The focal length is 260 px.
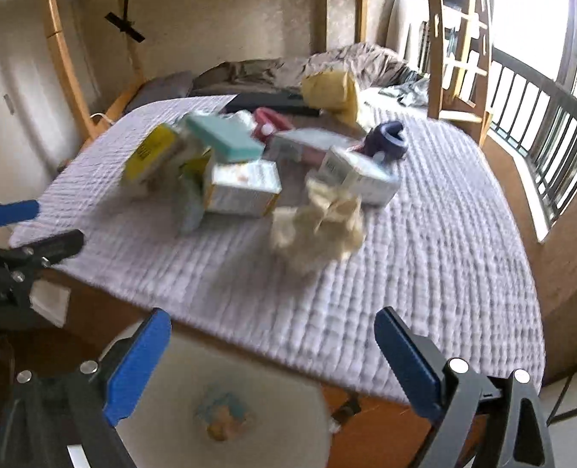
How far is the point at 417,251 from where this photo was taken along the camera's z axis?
0.216m

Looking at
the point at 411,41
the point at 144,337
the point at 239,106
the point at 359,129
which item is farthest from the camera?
the point at 411,41

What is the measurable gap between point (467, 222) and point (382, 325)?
0.674 feet

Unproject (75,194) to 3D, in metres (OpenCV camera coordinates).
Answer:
(-0.353, -0.070, 0.333)

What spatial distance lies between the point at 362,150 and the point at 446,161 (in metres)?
0.129

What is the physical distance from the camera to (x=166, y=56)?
174.2 cm

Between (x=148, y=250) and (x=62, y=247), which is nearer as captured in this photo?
(x=62, y=247)

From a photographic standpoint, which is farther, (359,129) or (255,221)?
(359,129)

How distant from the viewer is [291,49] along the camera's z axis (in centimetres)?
208.3

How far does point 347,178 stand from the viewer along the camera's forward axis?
211mm

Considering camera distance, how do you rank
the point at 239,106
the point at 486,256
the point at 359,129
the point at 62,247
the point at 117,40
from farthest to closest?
the point at 117,40, the point at 239,106, the point at 359,129, the point at 486,256, the point at 62,247

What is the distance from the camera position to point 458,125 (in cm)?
126.1

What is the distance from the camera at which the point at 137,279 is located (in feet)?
0.695

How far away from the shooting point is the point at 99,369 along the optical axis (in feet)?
0.196

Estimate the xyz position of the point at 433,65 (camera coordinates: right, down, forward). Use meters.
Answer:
(0.657, -0.756, 0.875)

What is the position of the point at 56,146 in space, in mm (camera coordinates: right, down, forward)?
(-1473, -584, 1139)

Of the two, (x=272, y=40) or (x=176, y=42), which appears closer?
(x=176, y=42)

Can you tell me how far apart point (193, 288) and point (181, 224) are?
6.3 cm

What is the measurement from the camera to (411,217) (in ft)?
0.801

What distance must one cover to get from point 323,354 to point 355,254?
0.090 meters

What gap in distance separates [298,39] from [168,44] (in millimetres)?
1191

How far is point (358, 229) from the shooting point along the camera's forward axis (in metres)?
0.181

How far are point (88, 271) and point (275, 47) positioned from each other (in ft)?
8.336
